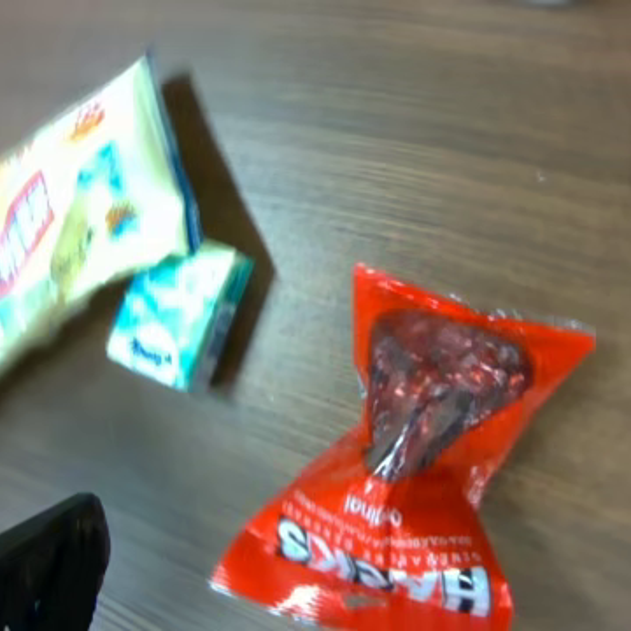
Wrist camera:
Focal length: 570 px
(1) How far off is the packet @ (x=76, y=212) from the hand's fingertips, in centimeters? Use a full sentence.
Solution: The packet @ (x=76, y=212) lies roughly 26.0 cm from the fingertips.
